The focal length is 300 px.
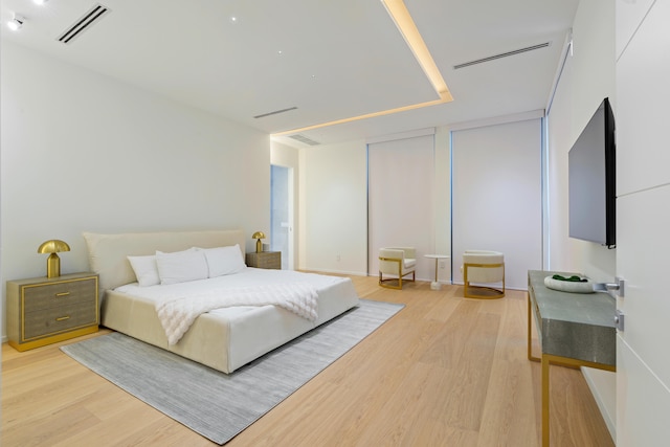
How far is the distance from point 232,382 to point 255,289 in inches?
39.6

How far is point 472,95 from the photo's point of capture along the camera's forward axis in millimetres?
4109

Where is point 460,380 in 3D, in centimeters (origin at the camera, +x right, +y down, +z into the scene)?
(88, 111, 215)

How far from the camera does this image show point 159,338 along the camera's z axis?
2650 millimetres

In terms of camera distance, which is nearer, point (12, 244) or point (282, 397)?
point (282, 397)

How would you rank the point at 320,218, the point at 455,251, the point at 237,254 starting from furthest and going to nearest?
the point at 320,218
the point at 455,251
the point at 237,254

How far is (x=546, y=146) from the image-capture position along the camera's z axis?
14.9ft

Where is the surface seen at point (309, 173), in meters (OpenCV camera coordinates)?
(-0.59, -1.15, 6.95)

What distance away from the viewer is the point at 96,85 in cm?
339

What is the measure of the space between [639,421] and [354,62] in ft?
10.8

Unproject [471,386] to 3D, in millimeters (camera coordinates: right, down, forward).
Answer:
(930, 1112, 2072)

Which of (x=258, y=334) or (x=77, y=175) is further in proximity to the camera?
(x=77, y=175)

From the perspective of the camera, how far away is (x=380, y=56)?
3.05 metres

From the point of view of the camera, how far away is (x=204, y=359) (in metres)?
2.33

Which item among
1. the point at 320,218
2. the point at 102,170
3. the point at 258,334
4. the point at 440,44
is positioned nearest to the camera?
the point at 258,334

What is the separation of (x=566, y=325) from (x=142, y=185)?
14.2 ft

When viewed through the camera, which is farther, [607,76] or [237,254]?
[237,254]

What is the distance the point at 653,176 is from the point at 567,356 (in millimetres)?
971

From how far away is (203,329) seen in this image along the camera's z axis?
7.69 ft

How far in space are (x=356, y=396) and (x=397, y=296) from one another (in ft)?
8.69

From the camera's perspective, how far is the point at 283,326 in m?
2.72

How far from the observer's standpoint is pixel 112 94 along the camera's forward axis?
3523 millimetres

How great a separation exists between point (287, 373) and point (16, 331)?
245 cm
